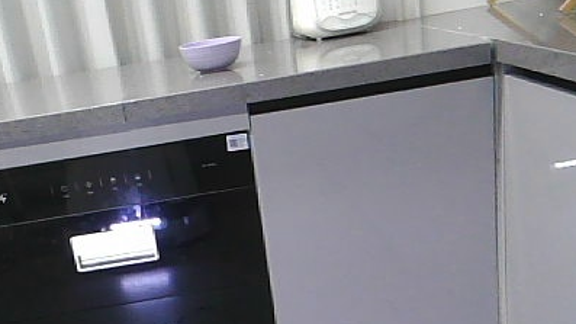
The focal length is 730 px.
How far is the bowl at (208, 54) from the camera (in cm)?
147.3
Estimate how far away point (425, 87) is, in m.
1.350
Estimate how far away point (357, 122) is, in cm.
136.8
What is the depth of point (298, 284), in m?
1.510
